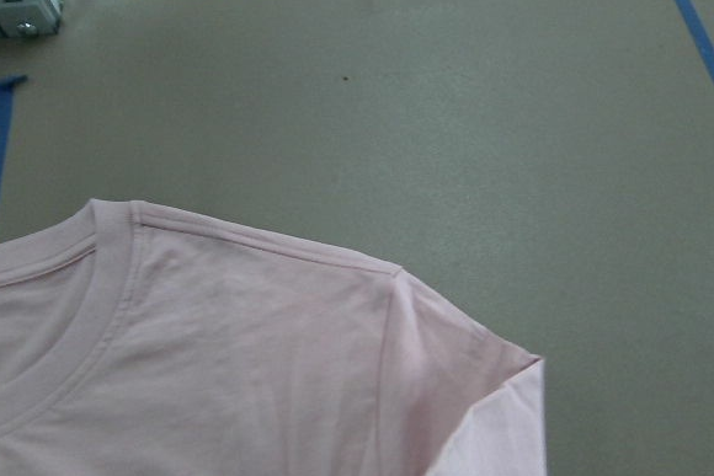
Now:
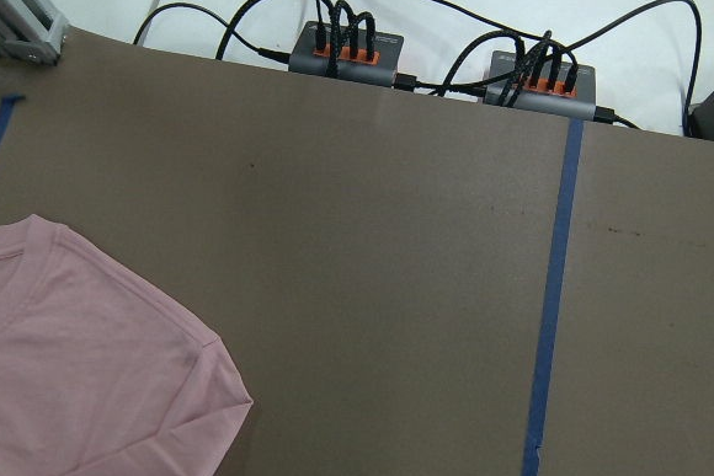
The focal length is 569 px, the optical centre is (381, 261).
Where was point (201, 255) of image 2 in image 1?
[332, 185]
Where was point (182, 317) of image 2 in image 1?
[345, 258]
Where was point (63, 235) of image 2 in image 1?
[144, 211]
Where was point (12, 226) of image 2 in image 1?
[66, 224]
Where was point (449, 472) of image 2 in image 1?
out of view
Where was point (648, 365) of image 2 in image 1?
out of view
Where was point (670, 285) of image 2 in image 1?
out of view
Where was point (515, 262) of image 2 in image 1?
[682, 92]
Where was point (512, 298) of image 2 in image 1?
[701, 125]
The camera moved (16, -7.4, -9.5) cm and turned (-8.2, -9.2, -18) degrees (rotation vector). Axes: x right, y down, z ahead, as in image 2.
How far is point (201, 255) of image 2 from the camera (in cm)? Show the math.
Match in image 1: (332, 185)
Lens distortion: small
Corrected for the turn = (332, 185) rotated by (8.2, 9.2, 18) degrees = (462, 103)
Disparity in x = 462 - 201 = 261 px
Pixels from centre = 462 - 381 = 81 px
Depth = (focal length · move right - pixels from centre · move ahead) / disparity = (569 · 16 - 81 · (-9.5)) / 261 = (9104 - (-769.5)) / 261 = 9873.5 / 261 = 37.8 cm
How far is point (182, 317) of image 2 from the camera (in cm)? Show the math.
Match in image 1: (345, 258)
Lens distortion: small
Corrected for the turn = (345, 258) rotated by (8.2, 9.2, 18) degrees = (451, 180)
Disparity in x = 451 - 182 = 269 px
Pixels from centre = 451 - 381 = 70 px
Depth = (focal length · move right - pixels from centre · move ahead) / disparity = (569 · 16 - 70 · (-9.5)) / 269 = (9104 - (-665)) / 269 = 9769 / 269 = 36.3 cm
